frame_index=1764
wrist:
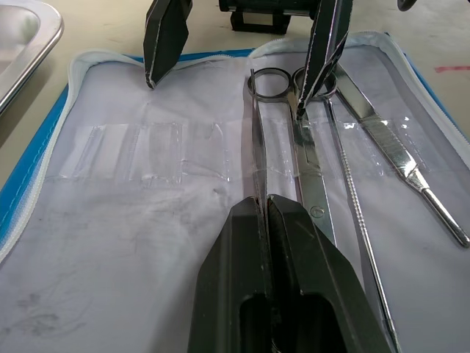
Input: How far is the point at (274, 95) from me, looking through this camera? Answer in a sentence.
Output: The depth is 14.3 cm.
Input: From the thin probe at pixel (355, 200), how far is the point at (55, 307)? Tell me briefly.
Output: About 10.1 cm, straight-line.
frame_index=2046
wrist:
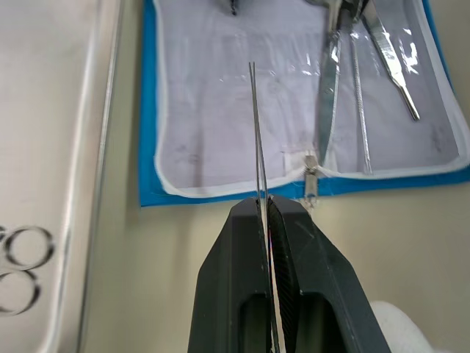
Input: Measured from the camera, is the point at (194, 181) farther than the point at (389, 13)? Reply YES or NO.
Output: NO
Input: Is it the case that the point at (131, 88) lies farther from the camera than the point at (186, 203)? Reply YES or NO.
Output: YES
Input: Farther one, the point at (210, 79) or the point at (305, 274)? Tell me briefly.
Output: Probably the point at (210, 79).
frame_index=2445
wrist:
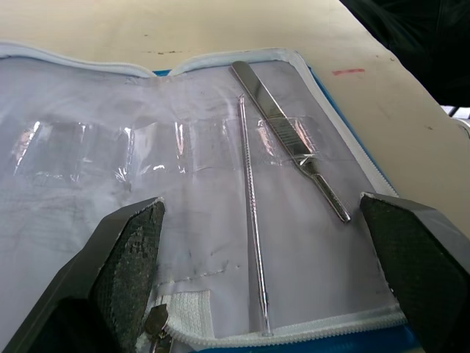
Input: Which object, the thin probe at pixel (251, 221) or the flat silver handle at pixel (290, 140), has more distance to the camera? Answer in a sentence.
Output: That's the flat silver handle.
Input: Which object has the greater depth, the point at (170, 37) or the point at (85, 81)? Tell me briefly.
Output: The point at (170, 37).
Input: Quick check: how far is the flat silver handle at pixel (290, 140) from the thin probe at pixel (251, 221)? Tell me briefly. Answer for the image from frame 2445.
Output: Estimated: 4.4 cm.
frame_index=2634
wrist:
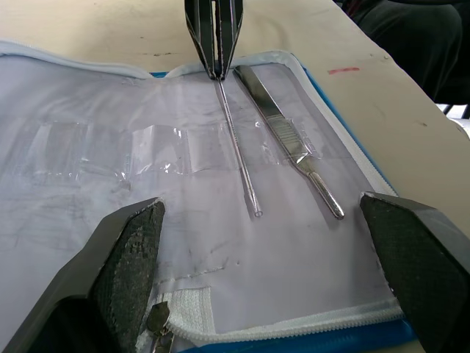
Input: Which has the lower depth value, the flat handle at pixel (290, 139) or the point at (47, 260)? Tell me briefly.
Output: The point at (47, 260), by the look of it.
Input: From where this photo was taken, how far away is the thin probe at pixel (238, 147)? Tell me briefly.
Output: Depth: 12.4 cm.
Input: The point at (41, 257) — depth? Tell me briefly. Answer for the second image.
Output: Somewhere near 15.0 cm.
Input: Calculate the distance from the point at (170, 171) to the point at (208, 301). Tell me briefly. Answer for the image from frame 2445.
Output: ~5.3 cm
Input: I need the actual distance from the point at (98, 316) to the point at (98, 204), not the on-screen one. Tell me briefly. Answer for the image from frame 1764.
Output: ~4.0 cm
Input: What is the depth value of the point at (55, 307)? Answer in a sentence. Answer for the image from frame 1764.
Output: The point at (55, 307) sits about 8.3 cm away.
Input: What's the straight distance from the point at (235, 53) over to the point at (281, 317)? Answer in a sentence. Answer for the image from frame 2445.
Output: It comes to 14.9 cm.
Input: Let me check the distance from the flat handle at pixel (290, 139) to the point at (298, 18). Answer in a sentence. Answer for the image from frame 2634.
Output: They're about 16.8 cm apart.
